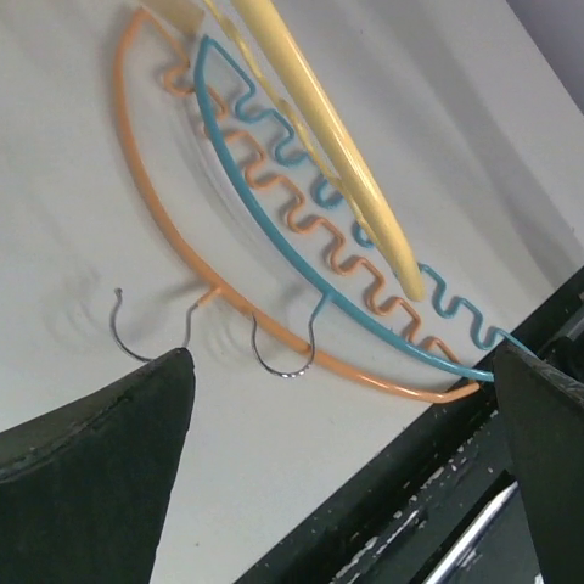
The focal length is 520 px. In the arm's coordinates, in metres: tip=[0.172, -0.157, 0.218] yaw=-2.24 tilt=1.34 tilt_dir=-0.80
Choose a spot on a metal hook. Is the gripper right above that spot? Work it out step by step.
Metal hook: pixel (280, 374)
Spot straight below the gripper: (176, 451)
Gap right in the image: about 0.063 m
Gap up in the image: about 0.055 m
Image right, in the arm's axes = (cos(yaw), sin(yaw)) = (cos(-2.24), sin(-2.24)) = (-0.620, -0.784)
Image up, in the arm's axes = (-sin(yaw), cos(yaw)) = (0.784, -0.620)
Move = gap right * image right + gap up * image up = 0.063 * (-0.620, -0.784) + 0.055 * (0.784, -0.620) = (0.004, -0.083) m
Goal = tip + move = (0.172, -0.157) + (0.004, -0.083) = (0.176, -0.240) m
Distance to move = sqrt(0.004^2 + (-0.083)^2) = 0.083 m
Lined up (within 0.02 m)? 0.083 >= 0.02, so no
